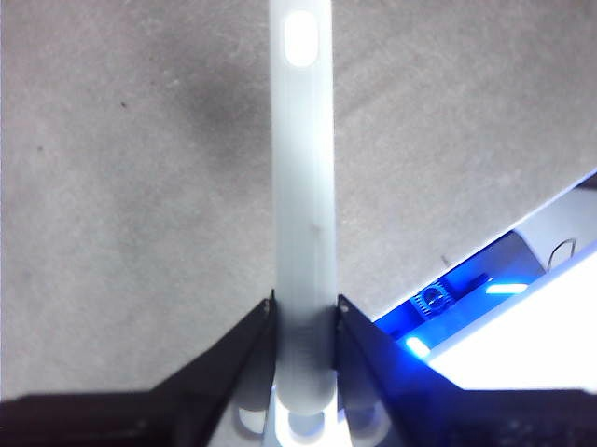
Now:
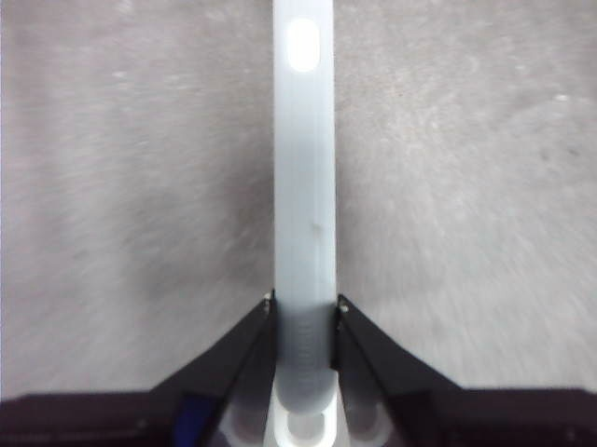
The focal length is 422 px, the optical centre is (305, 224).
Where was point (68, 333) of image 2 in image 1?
[142, 165]
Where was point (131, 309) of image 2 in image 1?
[179, 132]
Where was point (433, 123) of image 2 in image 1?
out of view
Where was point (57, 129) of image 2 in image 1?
[51, 18]
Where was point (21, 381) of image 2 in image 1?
[126, 208]
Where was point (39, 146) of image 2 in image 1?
[45, 37]
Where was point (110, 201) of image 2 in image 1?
[122, 58]
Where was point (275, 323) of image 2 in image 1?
on the gripper
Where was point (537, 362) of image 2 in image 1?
[505, 57]
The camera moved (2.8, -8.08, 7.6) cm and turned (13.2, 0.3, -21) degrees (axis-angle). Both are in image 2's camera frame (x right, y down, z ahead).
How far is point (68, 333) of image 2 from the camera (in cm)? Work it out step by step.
In image 1: (142, 165)
Lens distortion: small
With the camera's turn undone = (142, 165) rotated by (-13.2, -0.3, 21) degrees = (157, 207)
Shift in y = 207 − 333 = -126 px
Pixels from centre = 207 − 224 = -17 px
Depth = (focal length × move down − pixels from centre × move ahead) ÷ shift = (422 × (-8.08) − (-17) × 7.6) ÷ (-126) = (-3409.76 − (-129.2)) ÷ (-126) = -3280.56 ÷ (-126) = 26.0 cm
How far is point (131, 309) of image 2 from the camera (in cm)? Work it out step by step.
In image 1: (179, 132)
Lens distortion: small
With the camera's turn undone = (179, 132) rotated by (-13.2, -0.3, 21) degrees = (204, 191)
Shift in y = 191 − 309 = -118 px
Pixels from centre = 191 − 224 = -33 px
Depth = (focal length × move down − pixels from centre × move ahead) ÷ shift = (422 × (-8.08) − (-33) × 7.6) ÷ (-118) = (-3409.76 − (-250.8)) ÷ (-118) = -3158.96 ÷ (-118) = 26.8 cm
